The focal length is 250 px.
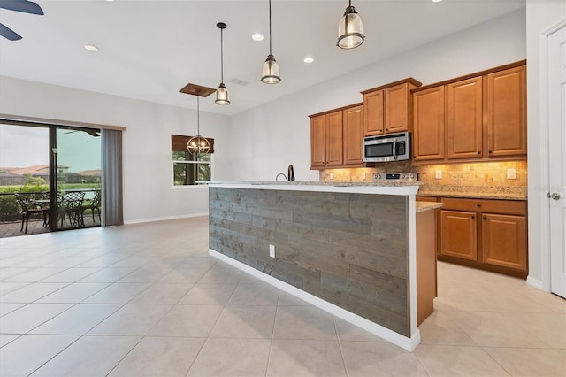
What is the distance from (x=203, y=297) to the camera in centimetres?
241

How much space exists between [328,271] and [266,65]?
2.09 m

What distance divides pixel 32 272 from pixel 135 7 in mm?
3558

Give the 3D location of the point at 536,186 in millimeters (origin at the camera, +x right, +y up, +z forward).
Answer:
(2600, 23, 2525)

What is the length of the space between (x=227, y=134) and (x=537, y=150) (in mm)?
7349

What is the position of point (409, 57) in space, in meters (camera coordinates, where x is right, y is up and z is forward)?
(2.05, 2.14, 4.00)

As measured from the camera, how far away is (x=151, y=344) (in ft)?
5.64

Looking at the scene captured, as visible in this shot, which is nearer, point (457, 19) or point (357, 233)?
point (357, 233)

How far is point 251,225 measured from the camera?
2.92m

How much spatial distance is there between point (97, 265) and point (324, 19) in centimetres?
451

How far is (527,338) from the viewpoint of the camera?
173cm

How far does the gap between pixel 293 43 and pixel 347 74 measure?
5.09 ft

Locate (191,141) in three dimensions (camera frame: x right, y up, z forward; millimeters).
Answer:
(-1694, 876, 4555)

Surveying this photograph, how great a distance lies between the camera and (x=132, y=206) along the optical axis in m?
6.46

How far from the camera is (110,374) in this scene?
1.44m

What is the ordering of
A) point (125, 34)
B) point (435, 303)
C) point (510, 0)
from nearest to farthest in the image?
point (435, 303) → point (510, 0) → point (125, 34)

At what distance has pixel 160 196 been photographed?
6945 millimetres

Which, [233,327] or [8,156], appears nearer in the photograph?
[233,327]

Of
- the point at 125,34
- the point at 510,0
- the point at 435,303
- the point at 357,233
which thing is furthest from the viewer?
the point at 125,34

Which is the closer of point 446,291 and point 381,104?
point 446,291

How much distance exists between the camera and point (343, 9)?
3.06 m

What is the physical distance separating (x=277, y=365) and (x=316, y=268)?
85 centimetres

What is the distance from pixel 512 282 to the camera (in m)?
2.65
